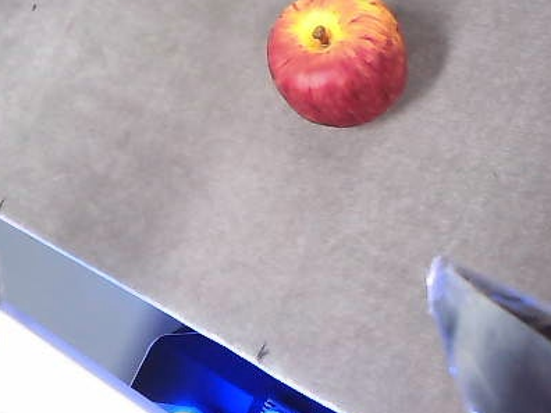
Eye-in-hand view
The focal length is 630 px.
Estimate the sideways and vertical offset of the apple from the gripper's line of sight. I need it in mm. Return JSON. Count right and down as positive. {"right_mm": 59, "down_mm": -6}
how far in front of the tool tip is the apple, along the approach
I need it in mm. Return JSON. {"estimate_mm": 192}
